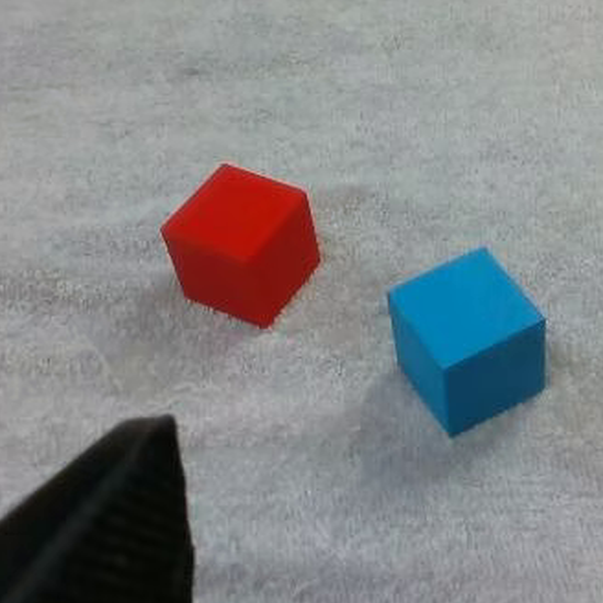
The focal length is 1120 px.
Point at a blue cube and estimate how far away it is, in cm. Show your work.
Position in the image: (469, 335)
Edge pixels: (435, 268), (505, 408)
Size in pixels = √((505 - 435)² + (408 - 268)²) = 157 px
Actual size ≈ 5.2 cm
Depth = focal length × actual size / size in pixels = 1120 × 5.2 / 157 = 37.1 cm
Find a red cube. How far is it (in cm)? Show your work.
Position in the image: (241, 239)
Edge pixels: (172, 217), (311, 269)
Size in pixels = √((311 - 172)² + (269 - 217)²) = 148 px
Actual size ≈ 5.4 cm
Depth = focal length × actual size / size in pixels = 1120 × 5.4 / 148 = 40.9 cm
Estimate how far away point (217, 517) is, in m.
0.356
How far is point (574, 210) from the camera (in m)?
0.441
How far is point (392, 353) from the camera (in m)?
0.397
